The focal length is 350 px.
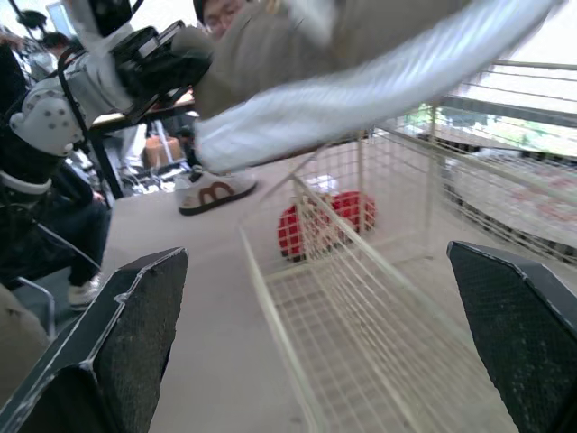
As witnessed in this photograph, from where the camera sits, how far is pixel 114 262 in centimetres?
50.4

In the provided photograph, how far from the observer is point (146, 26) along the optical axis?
1.073 ft

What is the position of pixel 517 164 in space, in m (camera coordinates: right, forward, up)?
(0.351, 0.537, 0.083)

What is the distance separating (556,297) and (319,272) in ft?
1.176

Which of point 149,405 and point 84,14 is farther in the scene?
point 84,14

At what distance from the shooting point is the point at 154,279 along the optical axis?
7.8 centimetres

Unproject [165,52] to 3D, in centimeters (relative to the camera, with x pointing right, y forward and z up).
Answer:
(-11.3, 32.0, 15.2)

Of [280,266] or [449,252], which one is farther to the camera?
[280,266]

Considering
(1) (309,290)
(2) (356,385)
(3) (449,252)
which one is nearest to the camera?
(3) (449,252)

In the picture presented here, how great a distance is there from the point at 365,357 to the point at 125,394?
27.9 centimetres

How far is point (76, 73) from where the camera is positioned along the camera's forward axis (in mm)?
331

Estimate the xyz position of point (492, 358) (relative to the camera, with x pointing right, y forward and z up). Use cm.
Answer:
(4.6, 8.0, -3.2)

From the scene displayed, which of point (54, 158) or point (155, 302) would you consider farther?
point (54, 158)

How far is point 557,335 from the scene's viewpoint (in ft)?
0.200

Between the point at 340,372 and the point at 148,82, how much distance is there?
12.48 inches

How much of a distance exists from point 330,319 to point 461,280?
27.3cm

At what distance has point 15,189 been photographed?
34.9 centimetres

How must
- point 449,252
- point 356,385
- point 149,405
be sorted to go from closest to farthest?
point 149,405, point 449,252, point 356,385

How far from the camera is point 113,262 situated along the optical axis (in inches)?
19.88

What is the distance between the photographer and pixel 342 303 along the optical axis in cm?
37.0

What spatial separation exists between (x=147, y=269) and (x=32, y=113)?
1.160 ft

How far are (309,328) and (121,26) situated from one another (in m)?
0.333

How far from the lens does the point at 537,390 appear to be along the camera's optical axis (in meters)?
0.065
